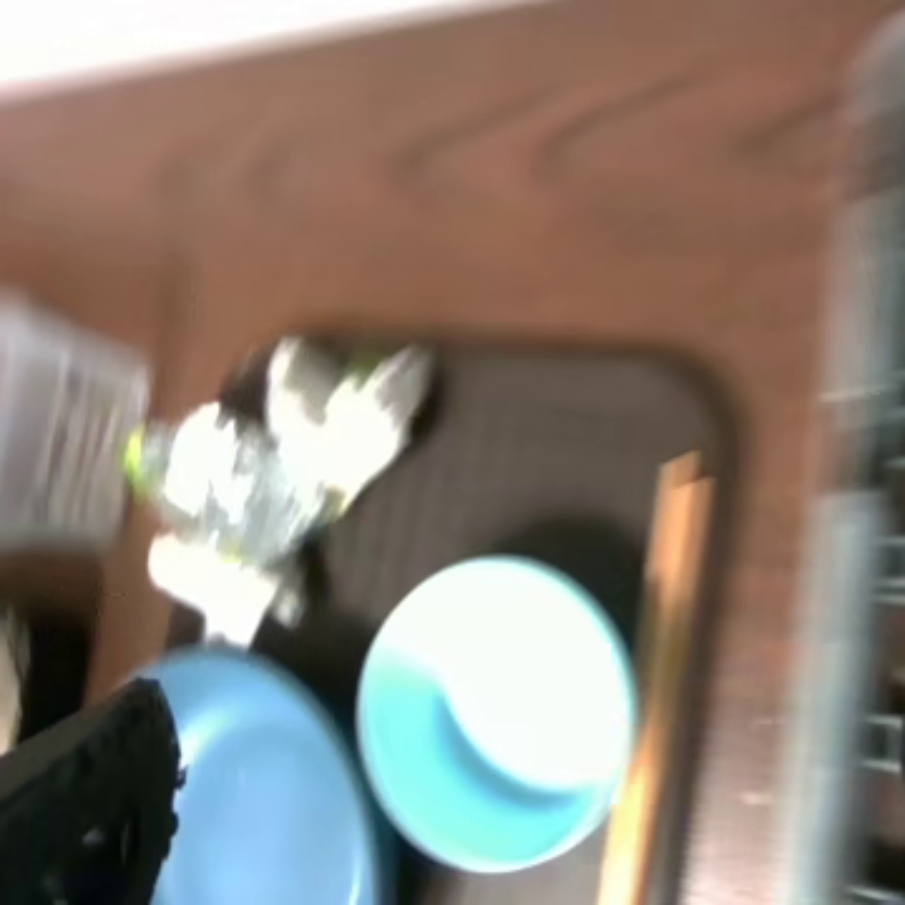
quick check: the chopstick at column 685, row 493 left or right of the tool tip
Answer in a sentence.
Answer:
Relative to the end effector, the chopstick at column 685, row 493 falls on the right.
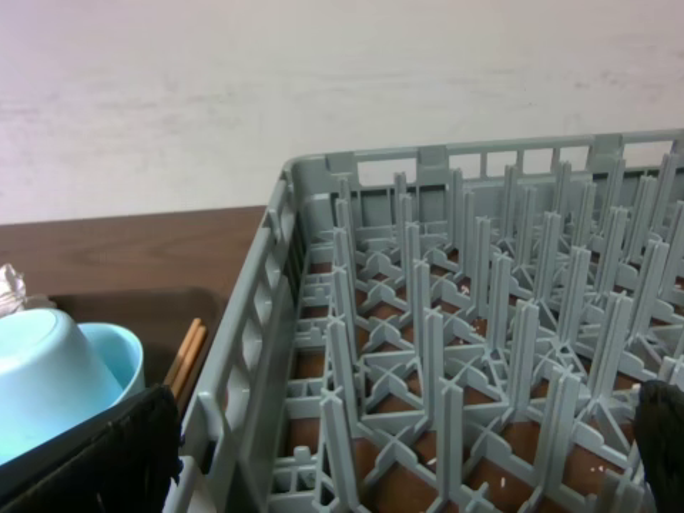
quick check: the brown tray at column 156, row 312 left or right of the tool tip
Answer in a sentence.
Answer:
Relative to the end effector, the brown tray at column 156, row 312 falls on the left.
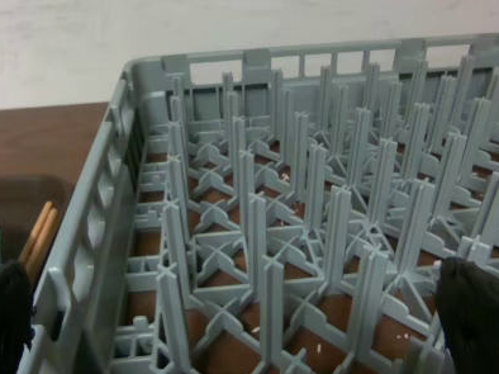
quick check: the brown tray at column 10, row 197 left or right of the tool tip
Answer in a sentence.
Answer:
Relative to the end effector, the brown tray at column 10, row 197 falls on the left.
